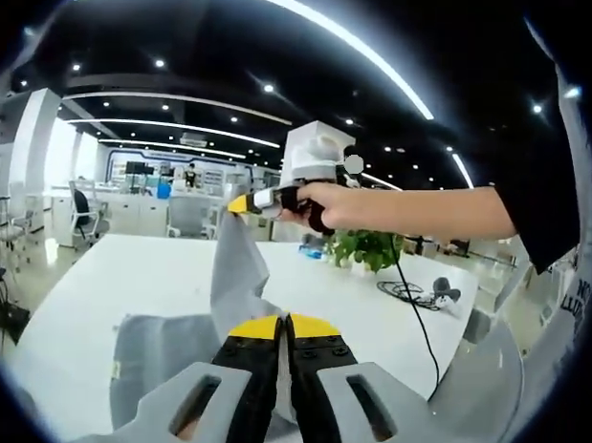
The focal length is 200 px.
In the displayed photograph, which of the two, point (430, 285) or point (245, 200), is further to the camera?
point (430, 285)

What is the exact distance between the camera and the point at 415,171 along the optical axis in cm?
478.9

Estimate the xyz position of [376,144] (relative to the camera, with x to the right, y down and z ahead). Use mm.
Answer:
(1870, -1790, 4214)

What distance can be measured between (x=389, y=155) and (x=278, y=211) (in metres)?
5.120

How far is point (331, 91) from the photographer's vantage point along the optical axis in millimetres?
2798

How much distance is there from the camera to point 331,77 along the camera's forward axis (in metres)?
2.460

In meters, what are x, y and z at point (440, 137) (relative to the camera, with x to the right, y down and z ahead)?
(2.967, -1.720, 3.108)

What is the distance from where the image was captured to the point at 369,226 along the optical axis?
242 mm

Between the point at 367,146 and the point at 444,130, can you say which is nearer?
the point at 444,130

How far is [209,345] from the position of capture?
0.323 meters

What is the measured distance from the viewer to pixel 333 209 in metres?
0.259

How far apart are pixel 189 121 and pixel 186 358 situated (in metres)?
5.576

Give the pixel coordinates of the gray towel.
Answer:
[232,278]

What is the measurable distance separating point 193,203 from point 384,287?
2.354 meters

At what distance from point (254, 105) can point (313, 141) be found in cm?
393.3

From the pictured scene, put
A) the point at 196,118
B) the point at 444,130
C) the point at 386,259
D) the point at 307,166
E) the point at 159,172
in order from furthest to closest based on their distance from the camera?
the point at 159,172 > the point at 196,118 > the point at 444,130 > the point at 386,259 > the point at 307,166

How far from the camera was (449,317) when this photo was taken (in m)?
0.531

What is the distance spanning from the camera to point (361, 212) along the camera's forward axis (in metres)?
0.238

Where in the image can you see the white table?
[108,268]
